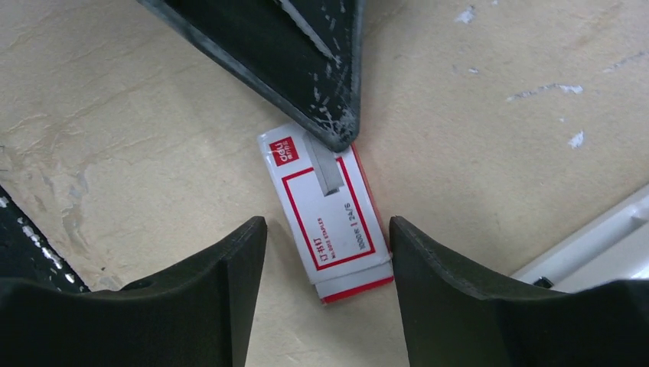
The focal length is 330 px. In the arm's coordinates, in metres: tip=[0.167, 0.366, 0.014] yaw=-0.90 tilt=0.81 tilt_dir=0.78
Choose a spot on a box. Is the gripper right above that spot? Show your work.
Box: pixel (316, 175)
Going straight down, the gripper lands at: (327, 222)
Error right in the picture ≈ -0.005 m
Error up in the picture ≈ 0.022 m
Picture right, in the arm's axes = (cos(yaw), sin(yaw)) = (cos(-0.90), sin(-0.90)) = (0.622, -0.783)
Picture up, in the arm's axes = (-sin(yaw), cos(yaw)) = (0.783, 0.622)
Move = error right × picture right + error up × picture up = -0.005 × (0.622, -0.783) + 0.022 × (0.783, 0.622) = (0.014, 0.018) m
Target = tip + move = (0.167, 0.366) + (0.014, 0.018) = (0.181, 0.384) m
Distance to move = √(0.014² + 0.018²) = 0.023 m
Lined up (within 0.02 m)? 0.023 ≥ 0.02, so no
